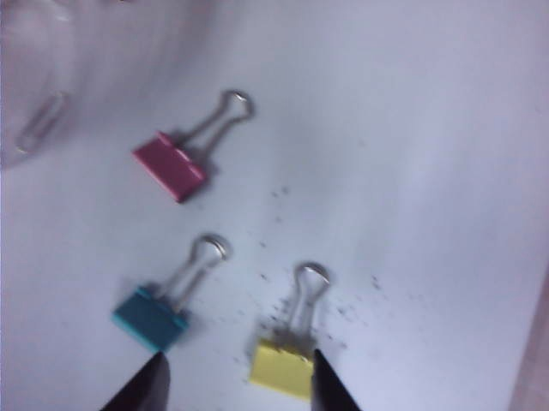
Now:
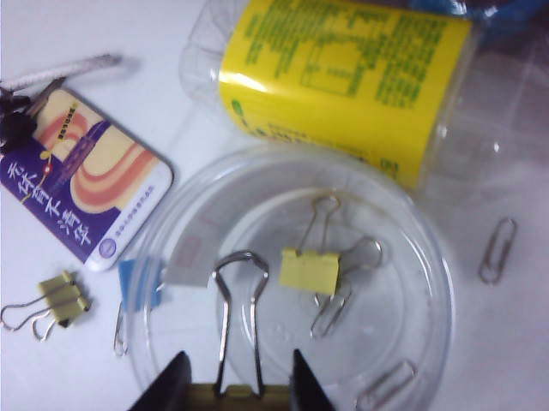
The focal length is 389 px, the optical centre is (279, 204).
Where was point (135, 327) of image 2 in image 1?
out of view
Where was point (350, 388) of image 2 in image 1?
[11, 134]
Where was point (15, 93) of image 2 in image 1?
out of view
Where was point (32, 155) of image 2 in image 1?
out of view
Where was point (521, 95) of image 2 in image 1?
out of view
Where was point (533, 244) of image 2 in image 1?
out of view
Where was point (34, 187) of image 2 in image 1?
out of view
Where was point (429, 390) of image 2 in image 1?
[83, 115]
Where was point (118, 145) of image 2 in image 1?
out of view
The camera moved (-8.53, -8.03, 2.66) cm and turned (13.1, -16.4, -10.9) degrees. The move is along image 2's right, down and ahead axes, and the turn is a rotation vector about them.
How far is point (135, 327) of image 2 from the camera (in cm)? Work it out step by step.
In image 1: out of view, so can't triangulate
Depth by eye ≈ 19.7 cm
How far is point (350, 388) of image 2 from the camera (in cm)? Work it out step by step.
In image 1: (11, 134)
Lens distortion: small
With the camera's turn undone = (11, 134) rotated by (-13.1, 16.4, 10.9) degrees = (162, 195)
Disparity in y = 195 − 388 = -193 px
Pixels from centre = 195 − 204 = -9 px
Depth = (focal length × move down − pixels from centre × move ahead) / disparity = (389 × (-8.03) − (-9) × 2.66) / (-193) = (-3123.67 − (-23.94)) / (-193) = -3099.73 / (-193) = 16.1 cm
